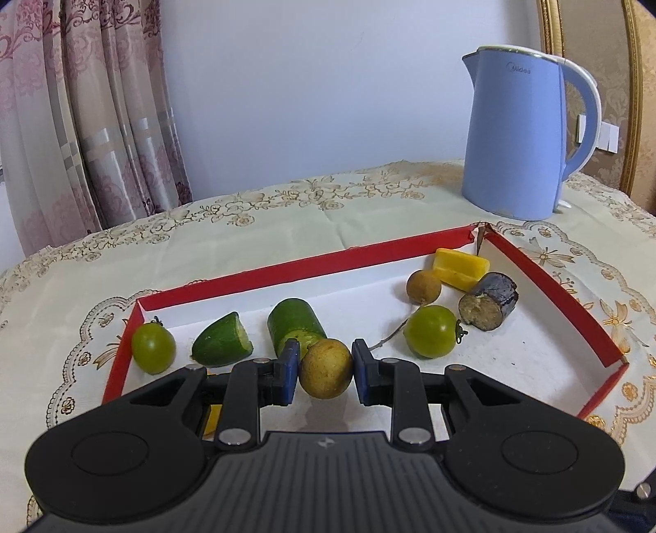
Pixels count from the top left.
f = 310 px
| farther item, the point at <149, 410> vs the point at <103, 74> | point at <103, 74> |
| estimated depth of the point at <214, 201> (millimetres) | 457 |
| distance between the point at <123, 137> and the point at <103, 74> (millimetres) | 208 |
